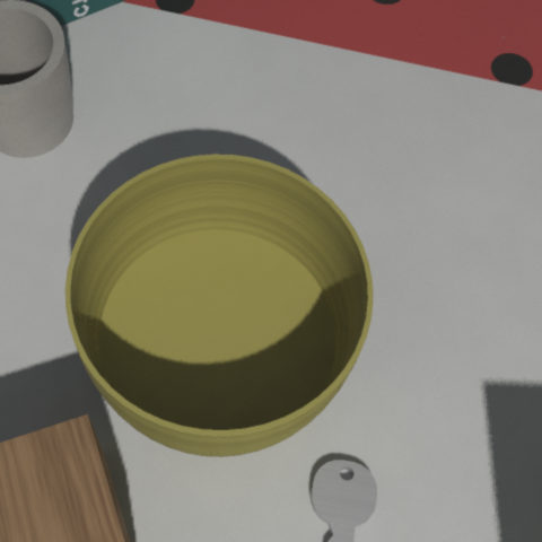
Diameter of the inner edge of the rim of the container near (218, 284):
79 millimeters
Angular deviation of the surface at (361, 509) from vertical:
90 degrees
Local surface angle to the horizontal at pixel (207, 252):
0 degrees
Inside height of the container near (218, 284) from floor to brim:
37 millimeters
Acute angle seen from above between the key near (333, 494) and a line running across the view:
81 degrees
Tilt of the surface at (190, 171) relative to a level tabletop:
90 degrees
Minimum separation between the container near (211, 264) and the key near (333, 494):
12 millimeters
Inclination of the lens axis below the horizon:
64 degrees
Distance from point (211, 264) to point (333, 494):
79 millimeters
